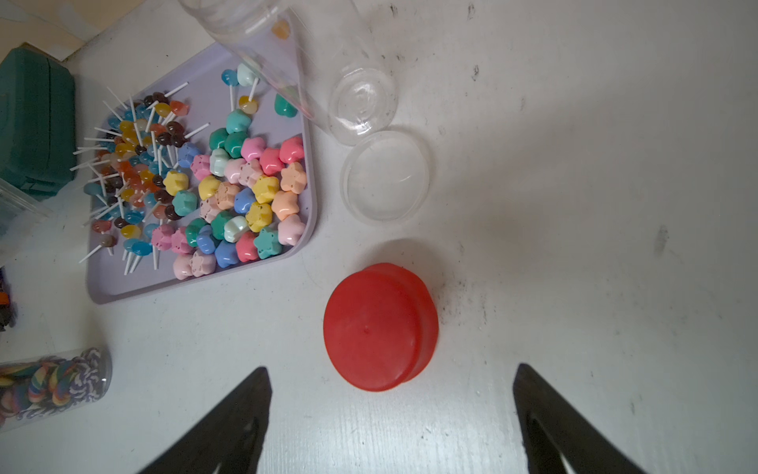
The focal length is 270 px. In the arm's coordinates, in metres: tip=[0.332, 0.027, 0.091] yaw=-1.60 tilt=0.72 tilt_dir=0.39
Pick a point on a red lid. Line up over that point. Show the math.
Red lid: at (379, 326)
Spot straight below the gripper: (420, 349)
Offset right in the picture ≈ -0.023 m
Offset up in the picture ≈ 0.010 m
Picture right, in the arm's axes = (cos(yaw), sin(yaw)) = (cos(-1.60), sin(-1.60)) = (-0.029, -1.000)
Picture up, in the arm's axes = (-sin(yaw), cos(yaw)) = (1.000, -0.029)
Move = offset right × picture right + offset up × picture up = -0.023 × (-0.029, -1.000) + 0.010 × (1.000, -0.029) = (0.011, 0.023) m
New position = tip + move = (0.332, 0.027) + (0.011, 0.023) = (0.343, 0.050) m
Distance to move = √(0.011² + 0.023²) = 0.025 m
Lined up before moving (within 0.02 m)? 0.025 ≥ 0.02, so no
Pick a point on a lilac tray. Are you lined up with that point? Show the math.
Lilac tray: at (134, 283)
Spot straight below the gripper: (420, 349)
Offset right in the picture ≈ -0.317 m
Offset up in the picture ≈ 0.032 m
Picture right, in the arm's axes = (cos(yaw), sin(yaw)) = (cos(-1.60), sin(-1.60)) = (-0.029, -1.000)
Picture up, in the arm's axes = (-sin(yaw), cos(yaw)) = (1.000, -0.029)
Move = offset right × picture right + offset up × picture up = -0.317 × (-0.029, -1.000) + 0.032 × (1.000, -0.029) = (0.041, 0.316) m
New position = tip + move = (0.332, 0.027) + (0.041, 0.316) = (0.373, 0.343) m
Distance to move = √(0.041² + 0.316²) = 0.319 m
Lined up (within 0.02 m)? 0.319 ≥ 0.02, so no
